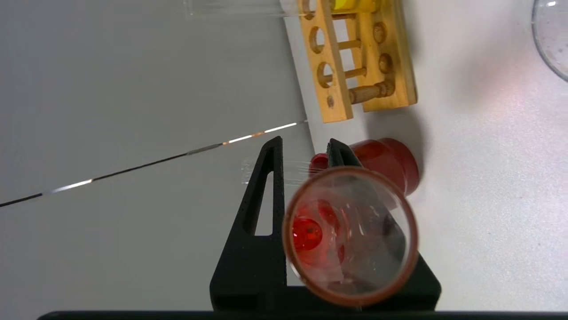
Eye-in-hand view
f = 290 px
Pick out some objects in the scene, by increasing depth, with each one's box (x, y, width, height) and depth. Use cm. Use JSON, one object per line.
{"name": "red cup", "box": [309, 138, 110, 58], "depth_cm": 28.6}
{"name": "wooden test tube rack", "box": [298, 0, 119, 123], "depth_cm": 28.8}
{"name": "clear test tube", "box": [241, 158, 84, 28], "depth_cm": 47.9}

